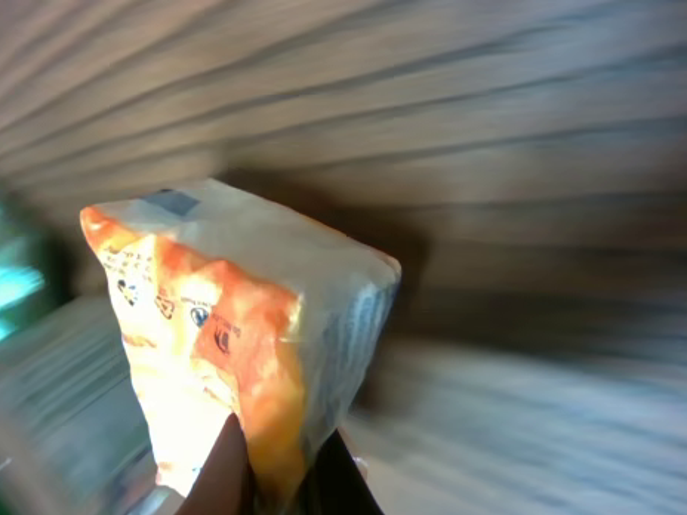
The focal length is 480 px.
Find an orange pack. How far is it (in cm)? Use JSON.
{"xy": [250, 293], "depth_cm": 6.8}
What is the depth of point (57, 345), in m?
0.137
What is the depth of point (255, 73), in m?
0.091
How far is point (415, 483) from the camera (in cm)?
11.9
